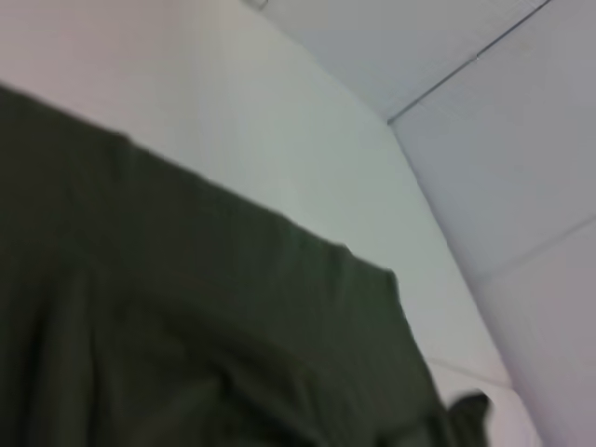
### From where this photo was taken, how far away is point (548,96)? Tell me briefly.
Its depth is about 93.3 centimetres.

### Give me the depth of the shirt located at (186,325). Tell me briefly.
The shirt located at (186,325) sits about 35.2 centimetres away.

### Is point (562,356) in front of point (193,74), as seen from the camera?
no

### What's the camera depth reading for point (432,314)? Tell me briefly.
About 70.5 centimetres from the camera.

